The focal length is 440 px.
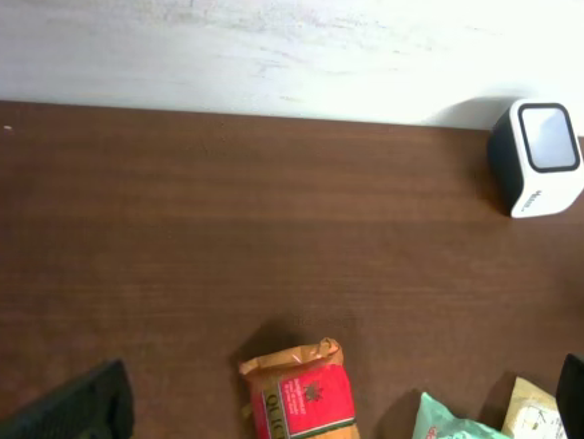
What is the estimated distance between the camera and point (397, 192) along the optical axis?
51.3 centimetres

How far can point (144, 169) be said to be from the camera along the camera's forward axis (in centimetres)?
49.9

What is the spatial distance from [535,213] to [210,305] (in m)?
0.40

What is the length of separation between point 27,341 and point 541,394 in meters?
0.47

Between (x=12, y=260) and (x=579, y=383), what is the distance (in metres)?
0.47

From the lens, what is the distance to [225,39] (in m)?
0.47

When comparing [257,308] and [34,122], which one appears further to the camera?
[34,122]

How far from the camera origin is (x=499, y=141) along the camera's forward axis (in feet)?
1.67

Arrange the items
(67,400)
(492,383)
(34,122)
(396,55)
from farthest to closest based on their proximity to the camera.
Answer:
(34,122), (396,55), (492,383), (67,400)

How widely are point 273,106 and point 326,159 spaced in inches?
3.77

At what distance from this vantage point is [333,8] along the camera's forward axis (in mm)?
433

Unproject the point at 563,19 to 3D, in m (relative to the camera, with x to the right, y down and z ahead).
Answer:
(0.291, -0.216, 0.435)

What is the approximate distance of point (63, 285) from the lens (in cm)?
42.4

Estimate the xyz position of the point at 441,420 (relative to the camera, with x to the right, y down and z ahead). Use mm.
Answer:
(130, 176, 360)

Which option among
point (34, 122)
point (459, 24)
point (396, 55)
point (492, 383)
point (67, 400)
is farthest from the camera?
point (34, 122)

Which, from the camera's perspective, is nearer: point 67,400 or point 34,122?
point 67,400

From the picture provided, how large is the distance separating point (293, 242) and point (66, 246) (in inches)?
8.59

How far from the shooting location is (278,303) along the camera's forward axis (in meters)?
0.43

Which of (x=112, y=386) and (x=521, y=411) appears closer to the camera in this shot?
(x=112, y=386)

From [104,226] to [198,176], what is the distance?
4.25 inches

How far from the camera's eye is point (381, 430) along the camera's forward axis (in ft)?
1.23

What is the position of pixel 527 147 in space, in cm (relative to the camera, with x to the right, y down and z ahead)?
(26.9, -8.2, 46.8)

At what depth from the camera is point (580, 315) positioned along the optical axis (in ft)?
1.47
